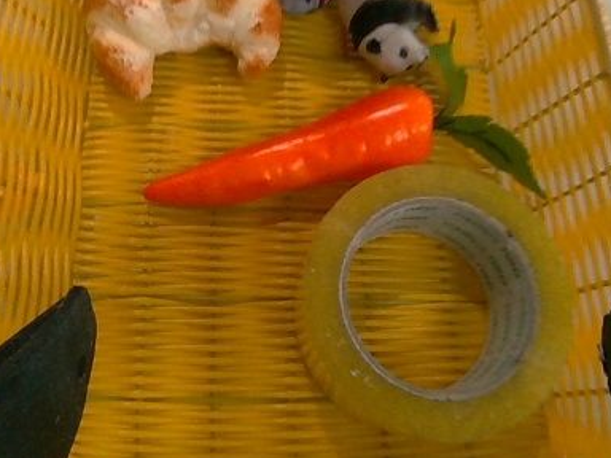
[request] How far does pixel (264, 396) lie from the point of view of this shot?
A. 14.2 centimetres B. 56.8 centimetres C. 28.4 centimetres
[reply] C
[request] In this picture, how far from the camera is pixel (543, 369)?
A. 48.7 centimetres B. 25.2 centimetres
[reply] B
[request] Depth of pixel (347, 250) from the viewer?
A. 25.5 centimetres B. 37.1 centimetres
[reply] A
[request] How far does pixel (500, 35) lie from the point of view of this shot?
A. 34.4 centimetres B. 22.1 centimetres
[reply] A
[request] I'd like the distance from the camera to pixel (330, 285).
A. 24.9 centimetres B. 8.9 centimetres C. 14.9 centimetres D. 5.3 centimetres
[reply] A
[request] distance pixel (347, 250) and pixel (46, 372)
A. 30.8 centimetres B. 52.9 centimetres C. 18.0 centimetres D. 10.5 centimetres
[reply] C
